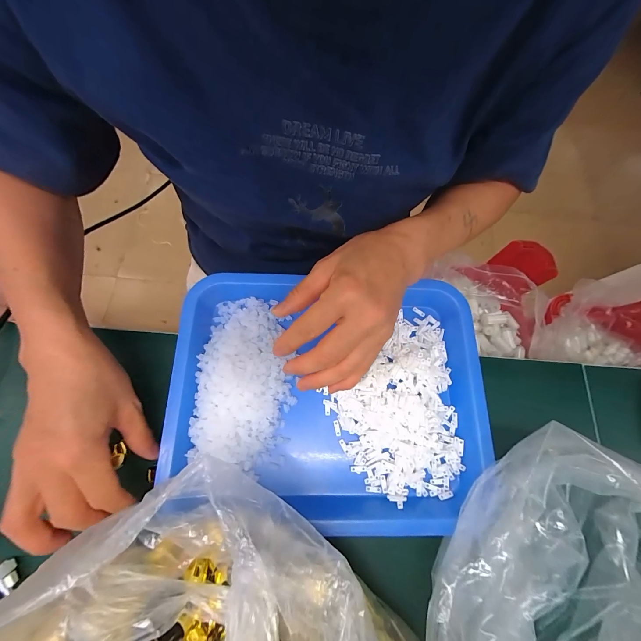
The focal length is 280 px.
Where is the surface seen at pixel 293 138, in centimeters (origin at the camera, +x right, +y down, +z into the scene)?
(-1.9, -12.8, 20.0)

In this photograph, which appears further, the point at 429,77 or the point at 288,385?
the point at 288,385

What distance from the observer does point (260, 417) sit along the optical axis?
258 millimetres

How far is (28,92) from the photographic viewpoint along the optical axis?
180mm

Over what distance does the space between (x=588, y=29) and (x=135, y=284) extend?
1.214 metres

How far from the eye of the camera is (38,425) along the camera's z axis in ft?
0.637

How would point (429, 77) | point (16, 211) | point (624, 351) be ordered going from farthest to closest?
point (624, 351) → point (16, 211) → point (429, 77)

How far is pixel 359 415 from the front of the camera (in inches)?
10.09

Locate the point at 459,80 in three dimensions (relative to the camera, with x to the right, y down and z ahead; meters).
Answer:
(0.088, -0.151, 0.180)

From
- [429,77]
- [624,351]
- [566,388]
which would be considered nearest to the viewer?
[429,77]

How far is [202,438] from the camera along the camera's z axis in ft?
0.815

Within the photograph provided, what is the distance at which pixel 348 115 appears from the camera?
189 mm

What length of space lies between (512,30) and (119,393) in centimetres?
35.3

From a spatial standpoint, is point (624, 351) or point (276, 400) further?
point (624, 351)

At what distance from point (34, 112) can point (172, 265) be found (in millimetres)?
1048

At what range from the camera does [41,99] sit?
0.185 metres

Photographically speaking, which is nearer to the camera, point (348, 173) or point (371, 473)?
point (348, 173)

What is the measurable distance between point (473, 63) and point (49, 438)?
1.191ft

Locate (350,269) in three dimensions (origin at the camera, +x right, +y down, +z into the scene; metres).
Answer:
(0.021, -0.035, 0.196)

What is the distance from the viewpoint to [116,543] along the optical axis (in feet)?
0.468

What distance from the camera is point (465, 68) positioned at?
0.578 feet

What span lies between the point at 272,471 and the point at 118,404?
0.458 ft

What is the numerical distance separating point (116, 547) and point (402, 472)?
0.680ft
